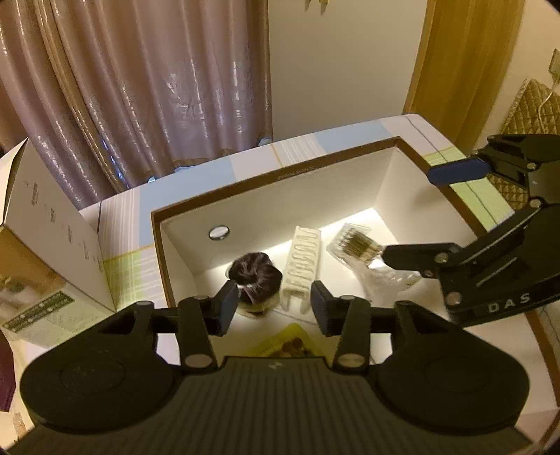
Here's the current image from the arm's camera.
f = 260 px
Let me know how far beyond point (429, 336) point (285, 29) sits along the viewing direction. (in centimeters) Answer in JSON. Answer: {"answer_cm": 70.9}
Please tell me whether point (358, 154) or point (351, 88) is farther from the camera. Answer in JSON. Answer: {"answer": "point (351, 88)"}
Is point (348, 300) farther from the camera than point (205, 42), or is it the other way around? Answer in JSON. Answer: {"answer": "point (205, 42)"}
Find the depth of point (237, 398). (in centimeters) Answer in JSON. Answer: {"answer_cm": 4.7}
